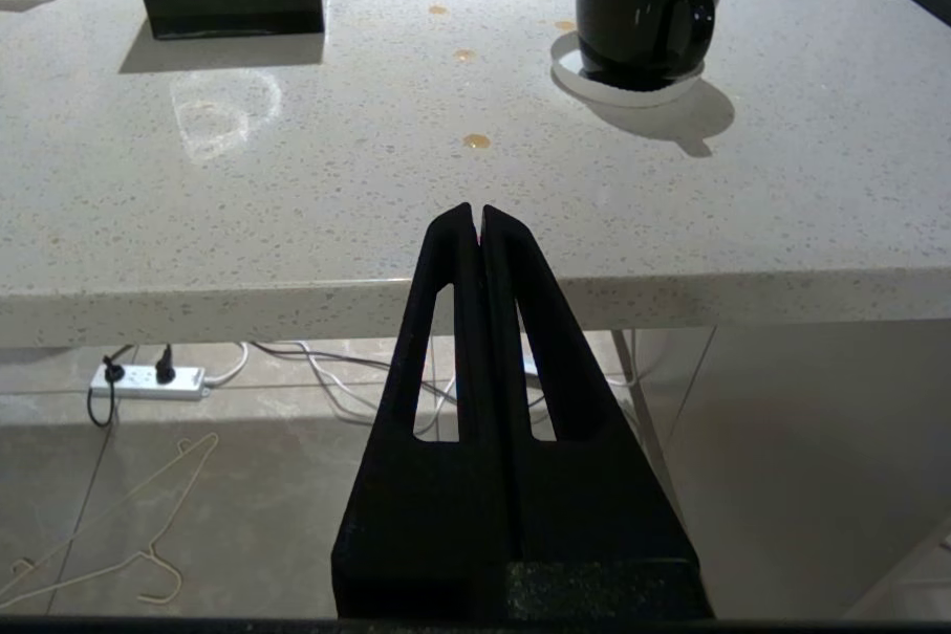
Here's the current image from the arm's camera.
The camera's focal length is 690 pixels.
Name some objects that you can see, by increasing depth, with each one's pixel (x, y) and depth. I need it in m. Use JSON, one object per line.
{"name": "white coaster", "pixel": [567, 66], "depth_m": 0.480}
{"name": "white power strip", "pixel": [137, 381], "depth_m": 1.325}

